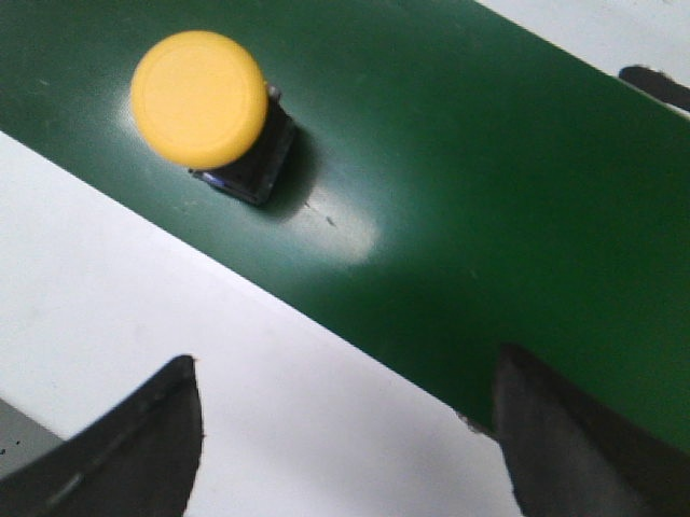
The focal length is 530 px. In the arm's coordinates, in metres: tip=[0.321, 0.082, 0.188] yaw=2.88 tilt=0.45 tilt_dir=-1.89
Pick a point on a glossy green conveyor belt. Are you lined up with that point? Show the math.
Glossy green conveyor belt: pixel (482, 193)
Where the gripper would land: (346, 344)
Error right in the picture ≈ 0.057 m
Error up in the picture ≈ 0.062 m
Picture right, in the arm's axes = (cos(yaw), sin(yaw)) = (cos(2.88), sin(2.88)) = (-0.966, 0.259)
Picture up, in the arm's axes = (-sin(yaw), cos(yaw)) = (-0.259, -0.966)
Move = error right · picture right + error up · picture up = 0.057 · (-0.966, 0.259) + 0.062 · (-0.259, -0.966) = (-0.071, -0.045) m
Target = tip + move = (0.321, 0.082) + (-0.071, -0.045) = (0.250, 0.037) m
Distance to move = √((-0.071)² + (-0.045)²) = 0.084 m
Lined up (within 0.02 m)? 0.084 ≥ 0.02, so no
